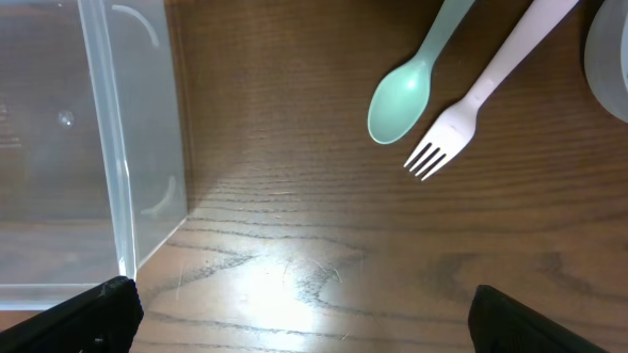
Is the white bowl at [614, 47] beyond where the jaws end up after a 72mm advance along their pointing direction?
yep
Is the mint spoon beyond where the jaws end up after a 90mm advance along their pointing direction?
yep
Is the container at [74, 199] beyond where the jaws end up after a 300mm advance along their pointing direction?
nope
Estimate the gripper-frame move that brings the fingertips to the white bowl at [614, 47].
169mm to the right; 61mm up; 128mm forward
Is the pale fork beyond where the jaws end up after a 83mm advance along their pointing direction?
yep
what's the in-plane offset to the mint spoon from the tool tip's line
65mm to the right; 34mm up
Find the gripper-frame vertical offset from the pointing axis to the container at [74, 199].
50mm down
